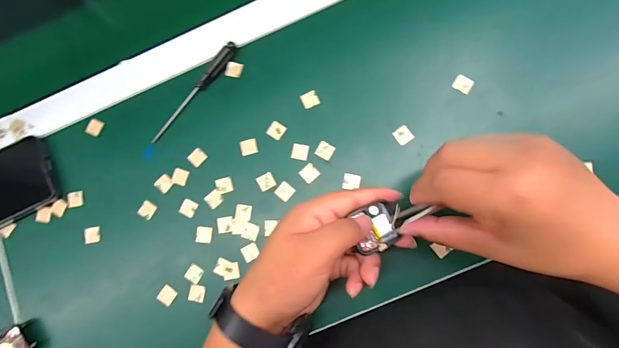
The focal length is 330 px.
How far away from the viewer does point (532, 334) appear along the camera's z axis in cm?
24.0

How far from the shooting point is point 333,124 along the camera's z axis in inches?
13.19

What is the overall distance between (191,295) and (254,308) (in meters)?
0.119

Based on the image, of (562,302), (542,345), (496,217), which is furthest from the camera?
(562,302)

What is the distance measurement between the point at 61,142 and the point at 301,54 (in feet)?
0.924

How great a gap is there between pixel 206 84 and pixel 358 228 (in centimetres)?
22.3

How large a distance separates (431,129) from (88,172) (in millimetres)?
362

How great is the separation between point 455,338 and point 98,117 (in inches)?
15.94

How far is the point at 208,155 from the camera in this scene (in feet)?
1.125

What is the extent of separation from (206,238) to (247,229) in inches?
1.74

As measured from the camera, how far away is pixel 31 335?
13.03 inches

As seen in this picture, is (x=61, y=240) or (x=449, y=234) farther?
(x=61, y=240)

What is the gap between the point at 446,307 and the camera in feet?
0.918

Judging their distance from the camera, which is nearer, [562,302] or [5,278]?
[562,302]

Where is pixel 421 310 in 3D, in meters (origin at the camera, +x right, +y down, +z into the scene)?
(0.099, 0.121, 0.289)

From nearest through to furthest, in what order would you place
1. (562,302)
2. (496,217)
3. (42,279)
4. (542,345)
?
(496,217) → (542,345) → (562,302) → (42,279)

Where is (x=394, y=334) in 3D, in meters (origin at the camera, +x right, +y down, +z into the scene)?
(0.074, 0.140, 0.285)

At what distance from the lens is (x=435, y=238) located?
0.781 feet

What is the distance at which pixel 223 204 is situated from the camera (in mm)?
335

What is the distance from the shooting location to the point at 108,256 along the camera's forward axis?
34.6cm

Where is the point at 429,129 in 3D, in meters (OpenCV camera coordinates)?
(0.118, -0.044, 0.321)

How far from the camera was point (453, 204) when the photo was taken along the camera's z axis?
0.207 meters

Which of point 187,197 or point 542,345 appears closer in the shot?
point 542,345
